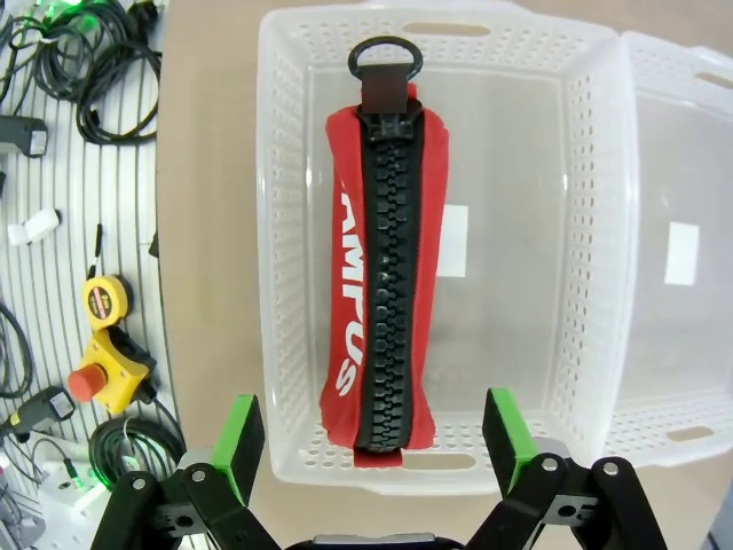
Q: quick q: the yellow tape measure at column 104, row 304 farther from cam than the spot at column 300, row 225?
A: Yep.
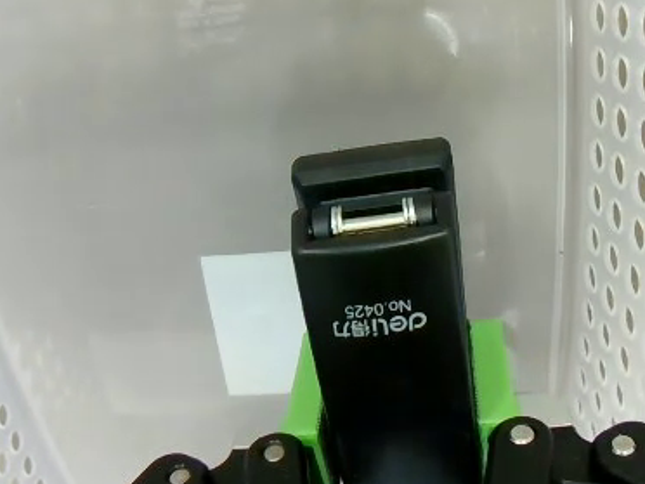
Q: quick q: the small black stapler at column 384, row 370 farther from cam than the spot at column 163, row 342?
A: Nope.
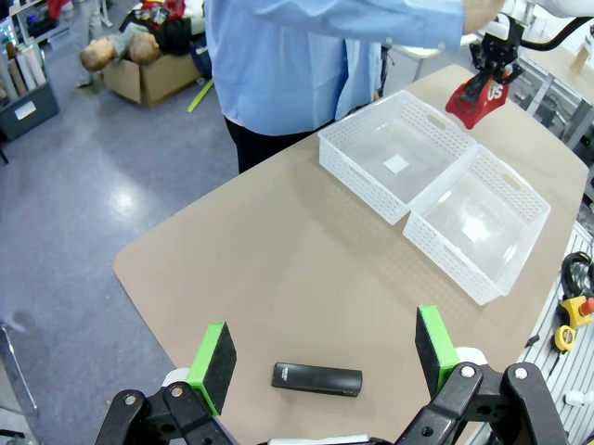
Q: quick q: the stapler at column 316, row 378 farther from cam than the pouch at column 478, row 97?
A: Nope.
